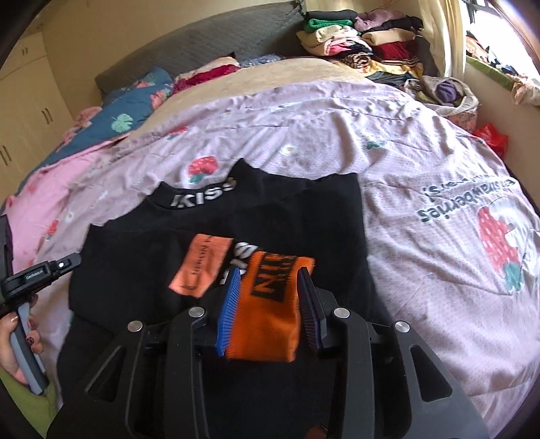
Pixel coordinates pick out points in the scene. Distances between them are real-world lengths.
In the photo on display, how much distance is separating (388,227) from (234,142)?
1.001 ft

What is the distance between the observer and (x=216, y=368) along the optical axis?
0.126m

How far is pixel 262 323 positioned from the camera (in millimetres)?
136

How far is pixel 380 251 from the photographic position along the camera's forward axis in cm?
16.7

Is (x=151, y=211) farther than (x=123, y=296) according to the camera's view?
Yes

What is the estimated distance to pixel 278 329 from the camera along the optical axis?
5.12 inches

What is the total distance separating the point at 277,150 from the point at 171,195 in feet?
0.576

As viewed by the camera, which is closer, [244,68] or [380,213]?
[380,213]

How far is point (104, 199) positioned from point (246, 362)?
0.445 meters

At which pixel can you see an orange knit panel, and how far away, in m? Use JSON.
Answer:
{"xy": [267, 304], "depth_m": 0.143}

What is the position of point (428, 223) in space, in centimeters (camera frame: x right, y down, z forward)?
(16.8, 0.1, 17.0)

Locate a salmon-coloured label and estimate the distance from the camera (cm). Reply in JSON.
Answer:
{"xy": [203, 267], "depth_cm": 18.4}

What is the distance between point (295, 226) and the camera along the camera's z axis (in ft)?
0.644

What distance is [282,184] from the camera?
0.243 m

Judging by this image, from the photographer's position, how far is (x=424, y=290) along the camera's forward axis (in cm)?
12.9

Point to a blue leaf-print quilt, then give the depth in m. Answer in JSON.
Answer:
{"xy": [135, 105], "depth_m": 0.780}

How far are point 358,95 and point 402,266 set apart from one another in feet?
1.549

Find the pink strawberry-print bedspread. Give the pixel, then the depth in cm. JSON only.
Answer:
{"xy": [405, 142], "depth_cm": 26.8}

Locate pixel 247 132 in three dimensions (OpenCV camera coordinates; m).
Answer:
(-0.042, -0.175, 0.382)

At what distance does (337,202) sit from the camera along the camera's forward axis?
192mm

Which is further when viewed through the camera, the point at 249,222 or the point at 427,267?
the point at 249,222
